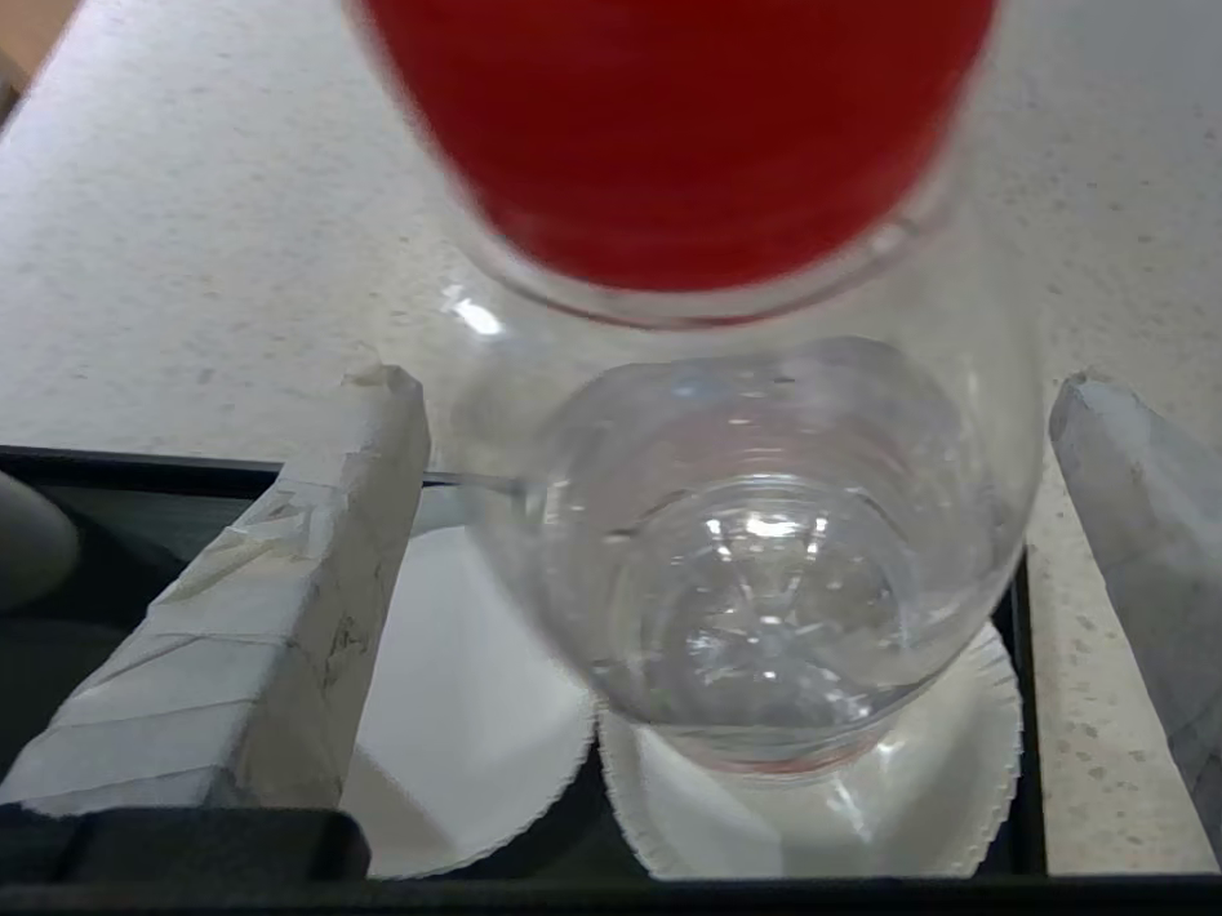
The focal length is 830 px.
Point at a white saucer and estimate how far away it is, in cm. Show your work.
Location: (897, 817)
Edges: (623, 832), (1020, 739)
Span in pixels = √((1020 - 623)² + (832 - 739)²) = 408 px
Real span ≈ 9.6 cm
Depth = focal length · real span / span in pixels = 830 · 9.6 / 408 = 19.5 cm
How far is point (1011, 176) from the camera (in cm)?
28.1
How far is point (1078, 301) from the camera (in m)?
0.26
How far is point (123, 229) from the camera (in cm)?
31.4
